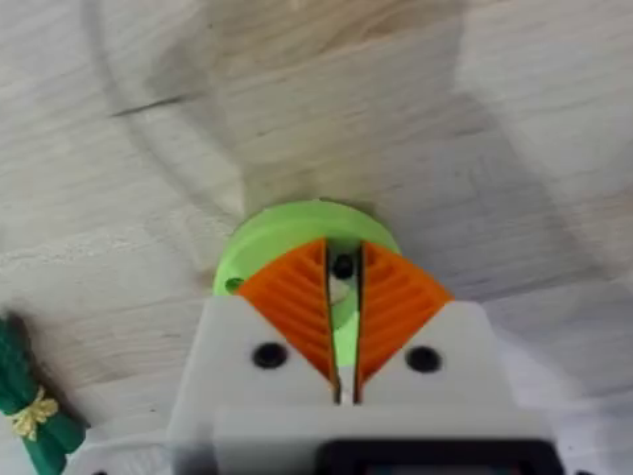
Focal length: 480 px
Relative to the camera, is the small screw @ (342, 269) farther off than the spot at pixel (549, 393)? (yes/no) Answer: No.
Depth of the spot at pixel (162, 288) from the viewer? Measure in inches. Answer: Close to 9.5 in.
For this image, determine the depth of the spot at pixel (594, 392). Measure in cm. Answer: It's 27.6 cm away.
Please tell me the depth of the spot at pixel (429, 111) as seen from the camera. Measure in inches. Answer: Somewhere near 7.6 in.
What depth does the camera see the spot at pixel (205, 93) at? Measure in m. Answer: It's 0.190 m away.
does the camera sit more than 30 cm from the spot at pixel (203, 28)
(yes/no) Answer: No.
